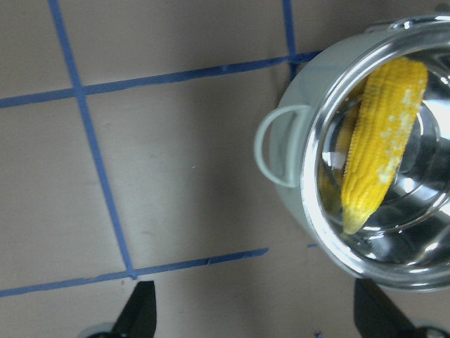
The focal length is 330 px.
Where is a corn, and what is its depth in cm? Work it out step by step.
Location: (392, 95)
Edges: (352, 138), (402, 153)
Size in pixels = sqrt((402 - 352)^2 + (153 - 138)^2) = 52 px
Physical size ≈ 5.0 cm
Distance = focal length * physical size / size in pixels = 330 * 5.0 / 52 = 31.7 cm
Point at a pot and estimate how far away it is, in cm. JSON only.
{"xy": [416, 253], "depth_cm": 34.3}
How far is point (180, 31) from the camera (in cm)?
36.3
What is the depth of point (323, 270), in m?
0.47
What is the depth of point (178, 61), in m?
0.37
